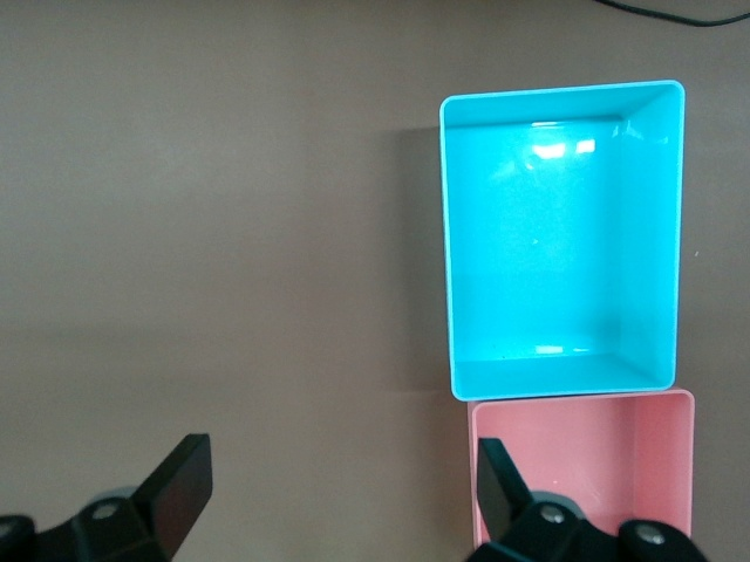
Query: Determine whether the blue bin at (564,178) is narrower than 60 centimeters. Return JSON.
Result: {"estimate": true}
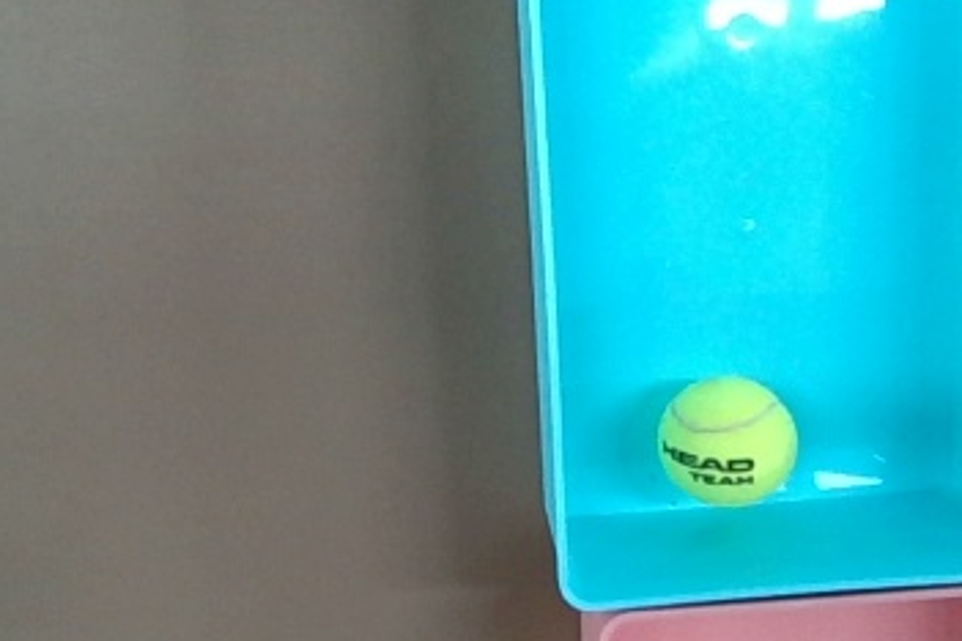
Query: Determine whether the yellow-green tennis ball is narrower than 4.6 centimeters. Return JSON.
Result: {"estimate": false}
